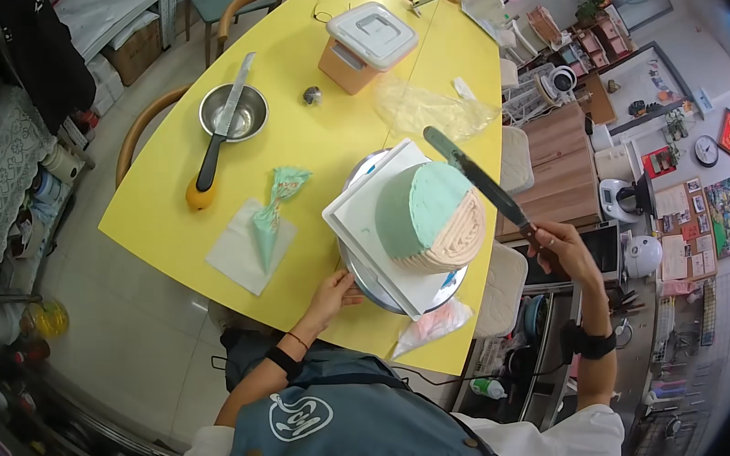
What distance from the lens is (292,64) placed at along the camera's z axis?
0.62 metres

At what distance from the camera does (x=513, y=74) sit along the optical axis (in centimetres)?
130.0

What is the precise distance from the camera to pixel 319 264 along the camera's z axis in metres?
0.57

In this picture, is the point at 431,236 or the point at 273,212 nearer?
the point at 431,236

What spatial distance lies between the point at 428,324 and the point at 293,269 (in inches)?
14.38

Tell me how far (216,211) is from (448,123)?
29.63 inches

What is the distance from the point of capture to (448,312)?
0.70 m

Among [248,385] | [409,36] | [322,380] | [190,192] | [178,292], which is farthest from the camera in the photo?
[178,292]

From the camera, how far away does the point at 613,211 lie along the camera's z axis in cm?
130.2

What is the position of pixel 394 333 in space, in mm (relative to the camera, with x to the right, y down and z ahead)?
(72, 249, 630)

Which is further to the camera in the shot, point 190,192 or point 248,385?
point 190,192

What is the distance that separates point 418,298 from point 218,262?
386 millimetres

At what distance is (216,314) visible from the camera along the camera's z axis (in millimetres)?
1063

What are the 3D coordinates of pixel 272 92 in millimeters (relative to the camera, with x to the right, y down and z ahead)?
(-219, -321, 587)

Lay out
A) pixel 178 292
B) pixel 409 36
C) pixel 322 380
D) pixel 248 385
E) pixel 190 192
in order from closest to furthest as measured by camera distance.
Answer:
pixel 248 385 → pixel 322 380 → pixel 190 192 → pixel 409 36 → pixel 178 292

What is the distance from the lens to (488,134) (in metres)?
1.00

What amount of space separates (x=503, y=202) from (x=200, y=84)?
65.1cm

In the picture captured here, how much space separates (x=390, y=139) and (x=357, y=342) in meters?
0.53

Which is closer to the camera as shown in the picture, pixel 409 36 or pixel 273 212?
pixel 273 212

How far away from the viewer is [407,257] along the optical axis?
45.6 centimetres

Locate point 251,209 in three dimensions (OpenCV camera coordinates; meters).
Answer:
(-0.223, -0.035, 0.523)

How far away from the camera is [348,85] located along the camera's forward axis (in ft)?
2.27

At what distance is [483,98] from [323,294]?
1.06 metres
